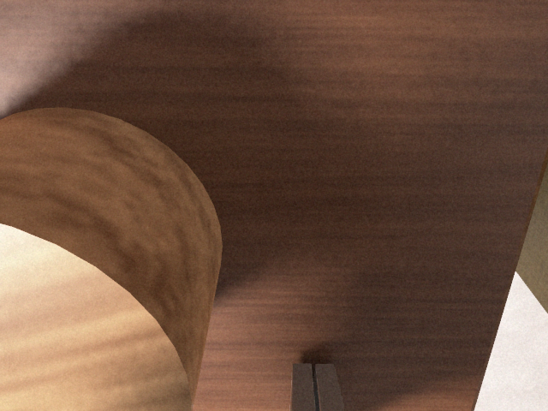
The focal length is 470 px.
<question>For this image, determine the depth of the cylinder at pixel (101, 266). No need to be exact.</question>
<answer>5 cm</answer>
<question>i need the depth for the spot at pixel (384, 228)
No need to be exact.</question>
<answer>9 cm</answer>
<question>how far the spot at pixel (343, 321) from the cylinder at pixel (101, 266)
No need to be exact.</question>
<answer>6 cm</answer>
